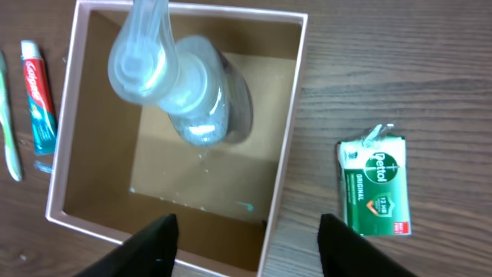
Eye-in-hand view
Measured against the claw, the container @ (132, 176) lies left.
The approach-axis offset between the TCP and the container is 0.186 meters.
